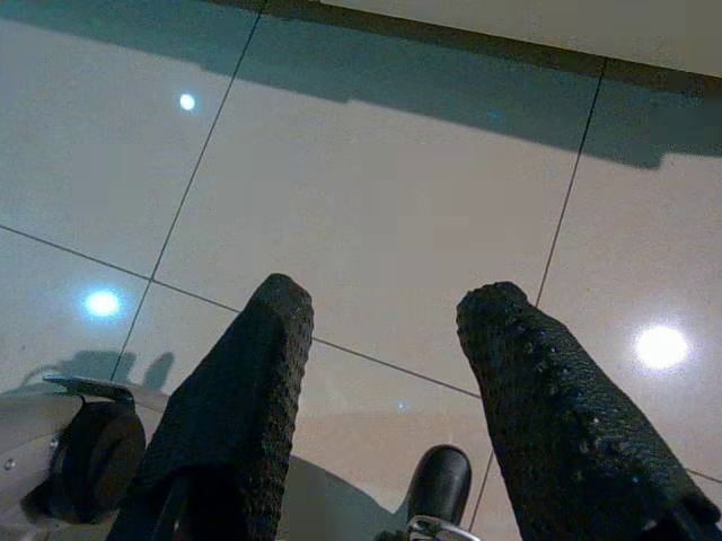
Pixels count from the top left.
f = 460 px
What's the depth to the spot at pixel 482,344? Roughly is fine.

Roughly 92 mm.

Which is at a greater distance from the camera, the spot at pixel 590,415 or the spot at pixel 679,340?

The more distant is the spot at pixel 679,340.

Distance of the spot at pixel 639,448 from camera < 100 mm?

Yep.

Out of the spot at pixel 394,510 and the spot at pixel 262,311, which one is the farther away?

The spot at pixel 394,510 is further.

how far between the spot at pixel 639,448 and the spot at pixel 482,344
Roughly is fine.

Best guess: 37 mm.

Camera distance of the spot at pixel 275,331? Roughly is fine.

Its depth is about 77 mm.

